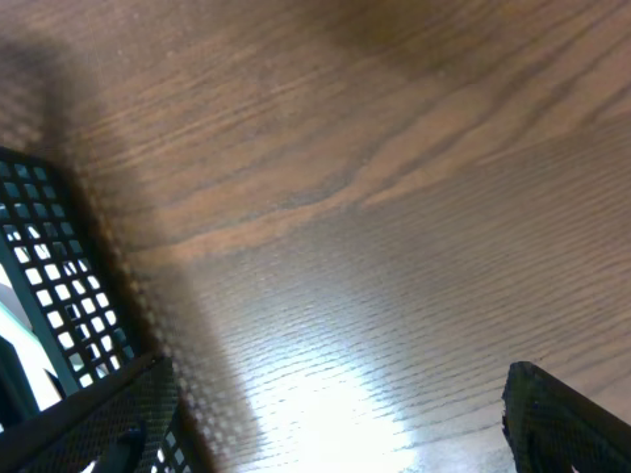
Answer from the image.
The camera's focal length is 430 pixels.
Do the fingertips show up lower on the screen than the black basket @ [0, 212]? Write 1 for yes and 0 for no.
1.
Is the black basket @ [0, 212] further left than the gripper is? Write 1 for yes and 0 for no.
1
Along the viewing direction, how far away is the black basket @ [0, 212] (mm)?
Roughly 213 mm.
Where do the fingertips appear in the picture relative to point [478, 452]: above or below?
Above.
